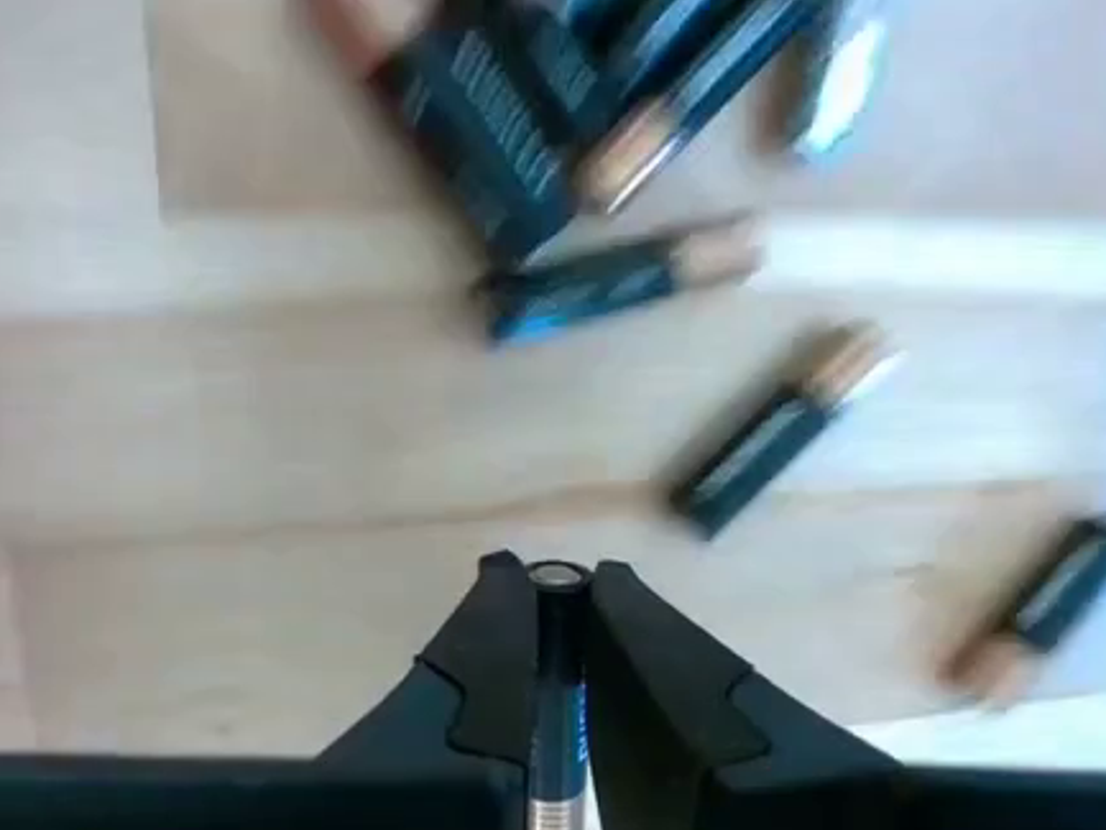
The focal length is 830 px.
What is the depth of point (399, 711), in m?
0.07
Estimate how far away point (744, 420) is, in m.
0.14
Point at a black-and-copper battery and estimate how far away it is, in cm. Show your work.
Position in the image: (844, 369)
Opposite edges: (690, 520), (878, 332)
Size in pixels = sqrt((878 - 690)**2 + (520 - 332)**2) = 266 px
Physical size ~ 4.8 cm
Distance from the camera = focal length * physical size / size in pixels = 830 * 4.8 / 266 = 15.0 cm
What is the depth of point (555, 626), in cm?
9.1
